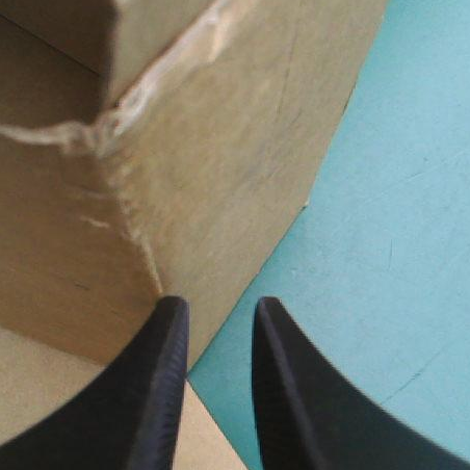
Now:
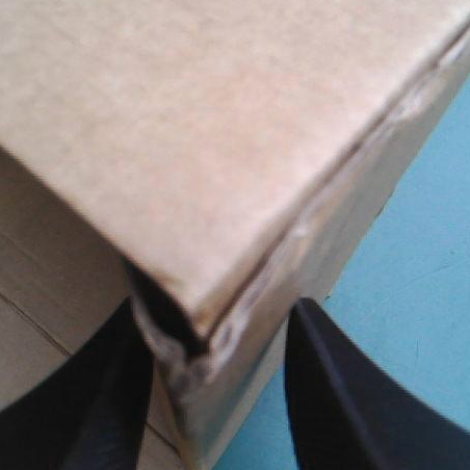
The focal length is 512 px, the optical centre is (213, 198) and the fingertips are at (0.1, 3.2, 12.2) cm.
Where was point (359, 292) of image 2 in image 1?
[334, 201]
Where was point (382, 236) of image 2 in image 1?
[356, 146]
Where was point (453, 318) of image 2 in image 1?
[426, 221]
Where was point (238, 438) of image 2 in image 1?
[221, 335]
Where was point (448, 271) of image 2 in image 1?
[423, 177]
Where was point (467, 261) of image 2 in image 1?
[441, 166]
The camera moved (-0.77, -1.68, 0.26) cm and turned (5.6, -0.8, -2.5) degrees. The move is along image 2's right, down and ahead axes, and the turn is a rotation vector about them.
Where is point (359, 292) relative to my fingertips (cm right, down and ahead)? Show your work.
Same point in image 1: (334, 201)
Lens distortion: small
Without the rotation = (334, 201) rotated by (-5.6, 0.8, 2.5) degrees = (341, 257)
Parallax in y = 257 - 292 = -35 px
Pixels from centre = 257 - 198 = 59 px
Depth = (focal length · move down - pixels from centre · move ahead) / parallax = (512 · (-1.68) - 59 · 0.26) / (-35) = (-860.16 - 15.34) / (-35) = -875.5 / (-35) = 25.0 cm
Right of the camera = (x - centre x) · depth / focal length = (359 - 213) · 25.0 / 512 = 7.1 cm
Down from the camera = (y - centre y) · depth / focal length = (292 - 198) · 25.0 / 512 = 4.6 cm
From the fingertips = (right, down, depth) - fingertips = (7.1, 4.6, 25.0) - (0.1, 3.2, 12.2) = (7.0, 1.4, 12.8) cm
Between the fingers? no
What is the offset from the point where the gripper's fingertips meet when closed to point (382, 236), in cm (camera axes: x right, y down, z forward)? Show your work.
Same point in image 1: (356, 146)
Lens distortion: small
Without the rotation = (356, 146) rotated by (-5.6, 0.8, 2.5) degrees = (364, 203)
Parallax in y = 203 - 236 = -33 px
Pixels from centre = 203 - 198 = 5 px
Depth = (focal length · move down - pixels from centre · move ahead) / parallax = (512 · (-1.68) - 5 · 0.26) / (-33) = (-860.16 - 1.3) / (-33) = -861.46 / (-33) = 26.1 cm
Right of the camera = (x - centre x) · depth / focal length = (382 - 213) · 26.1 / 512 = 8.6 cm
Down from the camera = (y - centre y) · depth / focal length = (236 - 198) · 26.1 / 512 = 1.9 cm
From the fingertips = (right, down, depth) - fingertips = (8.6, 1.9, 26.1) - (0.1, 3.2, 12.2) = (8.5, -1.3, 13.9) cm
Between the fingers? no
